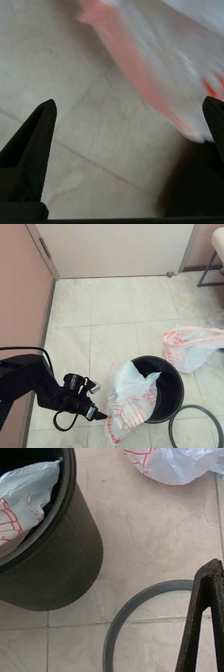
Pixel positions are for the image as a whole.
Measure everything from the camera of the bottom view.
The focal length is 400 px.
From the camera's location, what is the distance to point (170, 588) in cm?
66.8

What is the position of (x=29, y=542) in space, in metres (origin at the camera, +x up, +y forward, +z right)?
(0.017, 0.456, -0.085)

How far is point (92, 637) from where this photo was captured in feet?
2.20

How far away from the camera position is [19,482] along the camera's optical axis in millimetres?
581

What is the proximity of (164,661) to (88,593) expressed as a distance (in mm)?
175

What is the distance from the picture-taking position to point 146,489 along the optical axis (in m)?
0.73

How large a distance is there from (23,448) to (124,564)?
0.23 m

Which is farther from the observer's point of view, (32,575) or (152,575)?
(152,575)

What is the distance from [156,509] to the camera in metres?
0.72

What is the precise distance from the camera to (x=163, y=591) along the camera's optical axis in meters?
0.67

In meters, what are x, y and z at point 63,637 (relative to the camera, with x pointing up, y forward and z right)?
(-0.130, 0.682, -0.076)

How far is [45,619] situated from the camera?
70.0 cm

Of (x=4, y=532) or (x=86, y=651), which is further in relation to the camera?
(x=86, y=651)

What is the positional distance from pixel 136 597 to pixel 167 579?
60 mm

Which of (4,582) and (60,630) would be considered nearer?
(4,582)

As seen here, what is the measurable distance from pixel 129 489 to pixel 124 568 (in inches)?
5.82

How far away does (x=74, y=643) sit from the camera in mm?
675

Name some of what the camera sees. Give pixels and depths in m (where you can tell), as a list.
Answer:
- ring [115, 657]
- bin [45, 552]: 0.488 m
